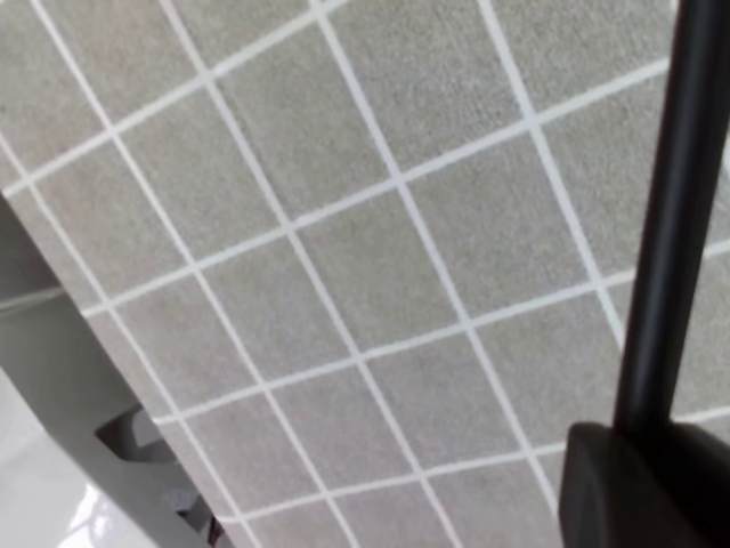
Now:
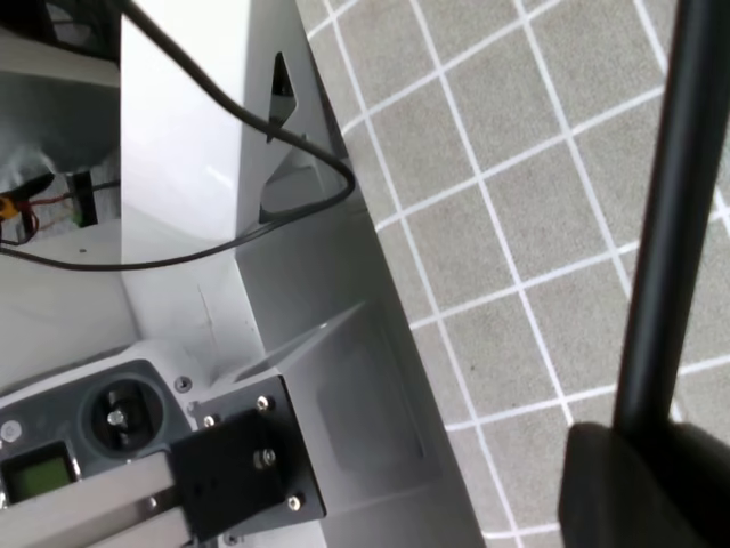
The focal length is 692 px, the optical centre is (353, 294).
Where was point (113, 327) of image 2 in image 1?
out of view
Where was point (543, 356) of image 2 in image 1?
[77, 78]
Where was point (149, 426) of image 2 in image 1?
out of view
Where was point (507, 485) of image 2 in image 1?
[85, 252]
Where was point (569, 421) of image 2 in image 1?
[128, 159]
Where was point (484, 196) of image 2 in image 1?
out of view
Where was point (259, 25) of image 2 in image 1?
out of view
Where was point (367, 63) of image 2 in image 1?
out of view
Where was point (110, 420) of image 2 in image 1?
out of view
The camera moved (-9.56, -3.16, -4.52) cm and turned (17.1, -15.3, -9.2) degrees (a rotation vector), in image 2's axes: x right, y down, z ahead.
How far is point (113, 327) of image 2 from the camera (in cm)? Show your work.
Match in image 1: out of view, so can't triangulate
Depth by eye: about 55.5 cm
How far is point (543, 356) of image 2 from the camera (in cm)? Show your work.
Match in image 1: (77, 78)
Lens distortion: small
Corrected for the turn = (77, 78) rotated by (-17.1, 15.3, 9.2) degrees = (301, 275)
Disparity in x = 301 - 543 = -242 px
Pixels from centre = 301 - 353 = -52 px
Depth = (focal length * move right - pixels from centre * move ahead) / disparity = (692 * (-9.56) - (-52) * (-4.52)) / (-242) = (-6615.52 - 235.04) / (-242) = -6850.56 / (-242) = 28.3 cm
